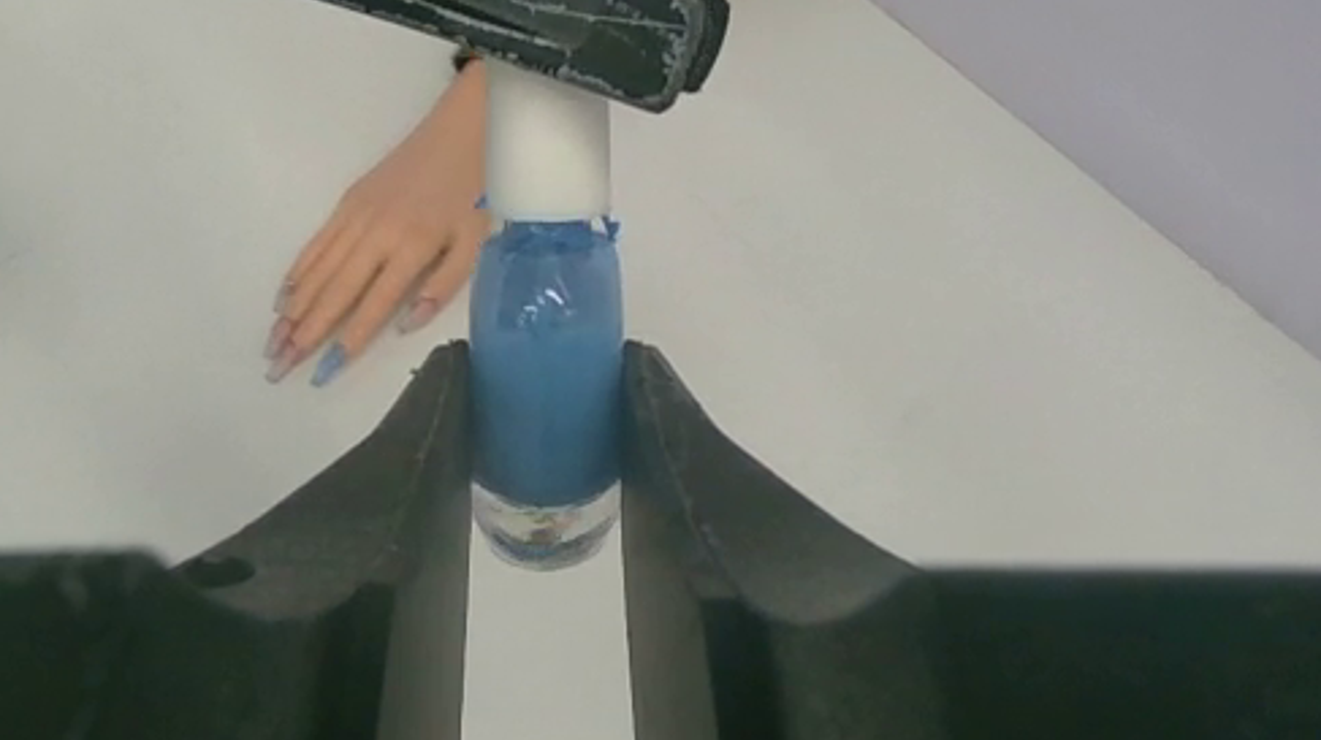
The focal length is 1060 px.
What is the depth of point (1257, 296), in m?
0.694
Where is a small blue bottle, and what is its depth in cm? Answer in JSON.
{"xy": [546, 285], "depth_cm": 13.2}
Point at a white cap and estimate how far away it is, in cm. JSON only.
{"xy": [546, 142], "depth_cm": 13.7}
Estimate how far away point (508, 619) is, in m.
0.510
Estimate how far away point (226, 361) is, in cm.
56.9
